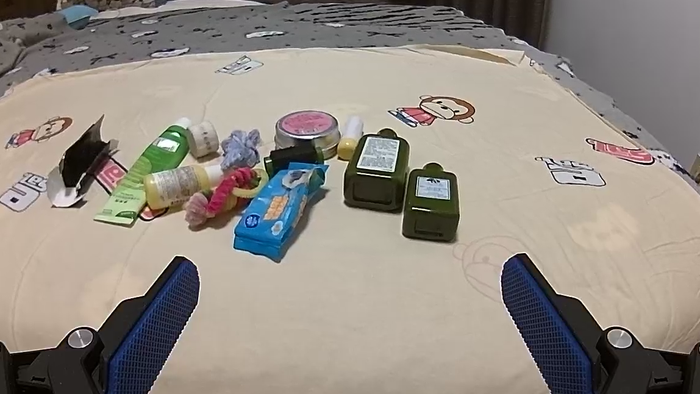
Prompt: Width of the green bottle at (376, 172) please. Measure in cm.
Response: The true width of the green bottle at (376, 172) is 4.7 cm.

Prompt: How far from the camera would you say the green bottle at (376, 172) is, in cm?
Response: The green bottle at (376, 172) is at a depth of 29.3 cm.

